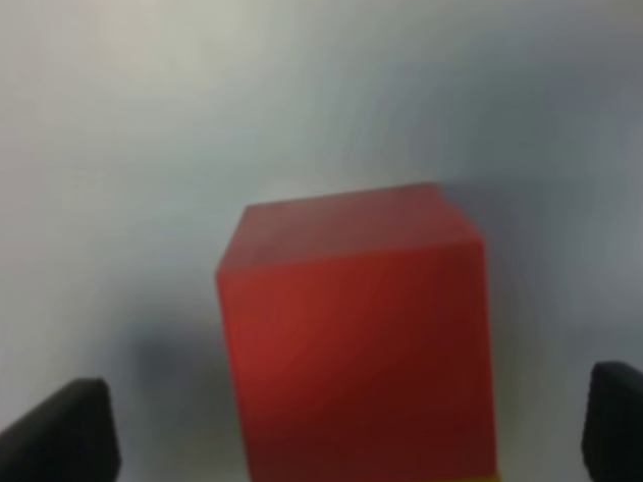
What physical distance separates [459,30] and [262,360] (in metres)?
0.078

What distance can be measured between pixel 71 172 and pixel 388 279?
0.078 metres

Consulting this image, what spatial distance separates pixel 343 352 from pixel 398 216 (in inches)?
1.10

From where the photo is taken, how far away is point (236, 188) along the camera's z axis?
13.6 centimetres

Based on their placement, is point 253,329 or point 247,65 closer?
point 253,329

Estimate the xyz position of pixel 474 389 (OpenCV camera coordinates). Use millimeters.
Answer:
(25, 25, 102)

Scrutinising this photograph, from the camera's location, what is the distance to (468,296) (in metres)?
0.097

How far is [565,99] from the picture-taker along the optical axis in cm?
13.2

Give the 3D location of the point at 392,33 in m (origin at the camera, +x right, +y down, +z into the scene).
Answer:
(0.015, -0.043, 0.127)

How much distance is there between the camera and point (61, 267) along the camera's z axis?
0.457 ft

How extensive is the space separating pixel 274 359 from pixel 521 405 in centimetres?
8.2

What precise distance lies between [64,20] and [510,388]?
0.131 m

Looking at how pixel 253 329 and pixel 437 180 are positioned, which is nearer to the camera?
pixel 253 329

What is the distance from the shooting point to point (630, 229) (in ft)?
0.462

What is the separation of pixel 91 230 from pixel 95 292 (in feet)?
0.048

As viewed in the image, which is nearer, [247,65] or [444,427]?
[444,427]

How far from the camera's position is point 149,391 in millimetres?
148

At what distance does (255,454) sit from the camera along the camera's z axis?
10.5 centimetres

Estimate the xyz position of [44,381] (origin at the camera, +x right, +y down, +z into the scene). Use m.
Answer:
(-0.066, 0.033, 0.146)

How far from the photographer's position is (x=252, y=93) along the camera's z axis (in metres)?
0.130

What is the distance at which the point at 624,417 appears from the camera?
0.341ft
